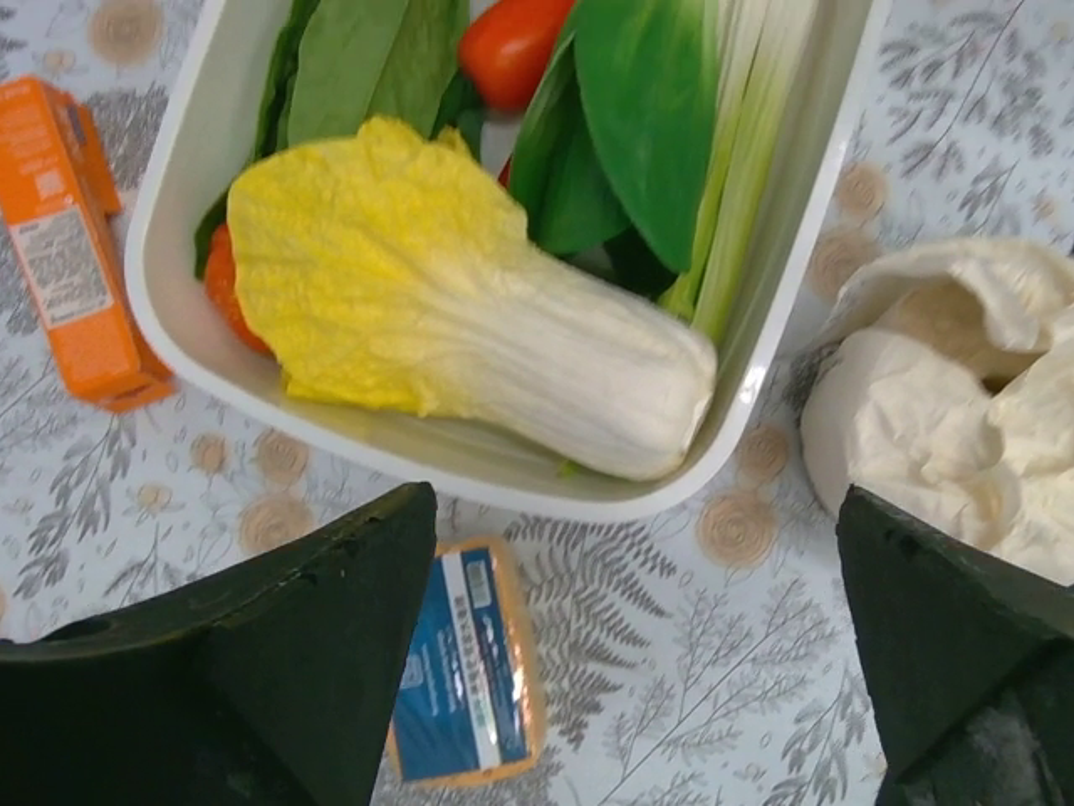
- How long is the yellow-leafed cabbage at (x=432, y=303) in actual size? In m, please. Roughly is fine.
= 0.20
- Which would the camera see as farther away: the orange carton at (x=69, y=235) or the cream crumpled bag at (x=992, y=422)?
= orange carton
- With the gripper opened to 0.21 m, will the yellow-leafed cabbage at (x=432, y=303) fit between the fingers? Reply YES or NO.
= YES
